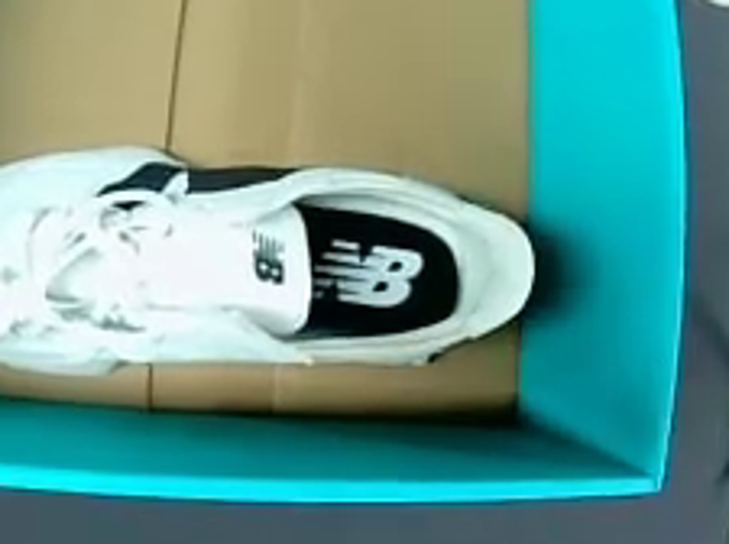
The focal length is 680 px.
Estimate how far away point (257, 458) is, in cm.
26.5
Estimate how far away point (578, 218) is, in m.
0.328
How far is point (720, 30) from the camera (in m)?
0.399
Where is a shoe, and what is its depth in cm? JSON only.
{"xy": [82, 260], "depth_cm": 26.4}
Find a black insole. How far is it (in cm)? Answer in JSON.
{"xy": [383, 273], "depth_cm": 31.8}
